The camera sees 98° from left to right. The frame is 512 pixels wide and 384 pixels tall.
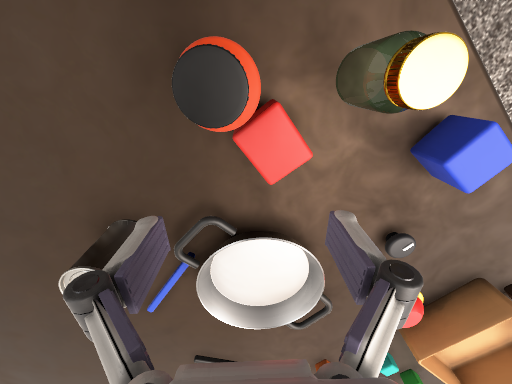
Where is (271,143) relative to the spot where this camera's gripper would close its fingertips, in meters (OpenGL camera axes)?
(0.019, 0.065, -0.060)

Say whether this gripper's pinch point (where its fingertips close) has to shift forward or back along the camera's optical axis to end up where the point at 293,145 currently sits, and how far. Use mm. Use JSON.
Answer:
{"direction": "forward", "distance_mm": 61}

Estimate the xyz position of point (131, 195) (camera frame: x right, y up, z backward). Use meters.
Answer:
(-0.143, -0.004, -0.255)

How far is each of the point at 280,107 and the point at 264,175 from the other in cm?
6.1

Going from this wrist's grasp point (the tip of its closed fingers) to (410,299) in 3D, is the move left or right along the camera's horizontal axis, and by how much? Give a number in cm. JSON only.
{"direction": "right", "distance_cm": 6.3}

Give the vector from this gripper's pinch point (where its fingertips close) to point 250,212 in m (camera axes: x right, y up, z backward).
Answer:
(-0.002, -0.002, -0.136)

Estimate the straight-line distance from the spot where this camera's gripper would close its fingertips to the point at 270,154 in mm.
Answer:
87

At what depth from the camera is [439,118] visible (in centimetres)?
22.8

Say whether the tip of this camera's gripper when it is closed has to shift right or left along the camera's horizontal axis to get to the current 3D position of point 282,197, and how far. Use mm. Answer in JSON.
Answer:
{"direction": "right", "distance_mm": 36}

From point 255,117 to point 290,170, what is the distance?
5.7 cm

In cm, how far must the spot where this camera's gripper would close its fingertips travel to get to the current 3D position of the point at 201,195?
13.8

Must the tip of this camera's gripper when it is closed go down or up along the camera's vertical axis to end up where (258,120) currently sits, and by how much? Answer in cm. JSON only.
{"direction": "up", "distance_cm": 8.2}

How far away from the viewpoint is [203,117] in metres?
0.130

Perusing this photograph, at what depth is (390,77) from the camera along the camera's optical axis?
136 millimetres

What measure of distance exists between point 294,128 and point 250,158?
4.6 centimetres

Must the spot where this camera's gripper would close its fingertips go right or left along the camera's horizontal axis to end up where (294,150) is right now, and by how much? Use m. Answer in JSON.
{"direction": "right", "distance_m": 0.039}

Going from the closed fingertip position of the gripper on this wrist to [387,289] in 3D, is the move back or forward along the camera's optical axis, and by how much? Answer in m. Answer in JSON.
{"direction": "back", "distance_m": 0.051}

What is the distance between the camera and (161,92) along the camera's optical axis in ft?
0.686

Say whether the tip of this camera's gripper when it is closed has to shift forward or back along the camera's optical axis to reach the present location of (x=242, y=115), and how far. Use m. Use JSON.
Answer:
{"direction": "forward", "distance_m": 0.021}

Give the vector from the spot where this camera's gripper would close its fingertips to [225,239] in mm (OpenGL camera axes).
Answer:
(-34, -39, -153)
